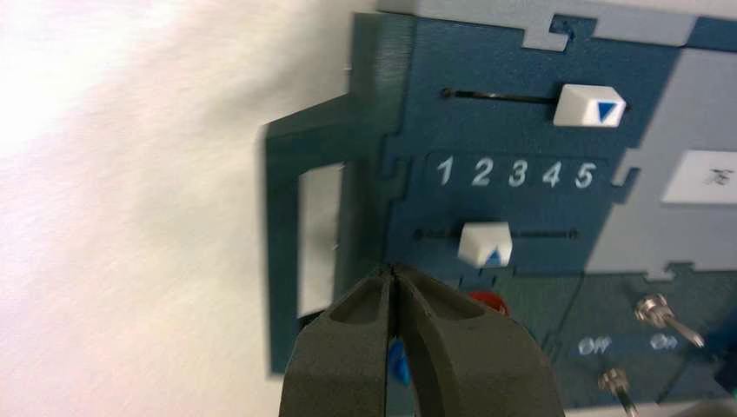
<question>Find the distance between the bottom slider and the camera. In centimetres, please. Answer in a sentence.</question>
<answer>I'd say 14.0 cm.</answer>
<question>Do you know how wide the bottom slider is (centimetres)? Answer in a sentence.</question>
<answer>That'd be about 1.9 cm.</answer>
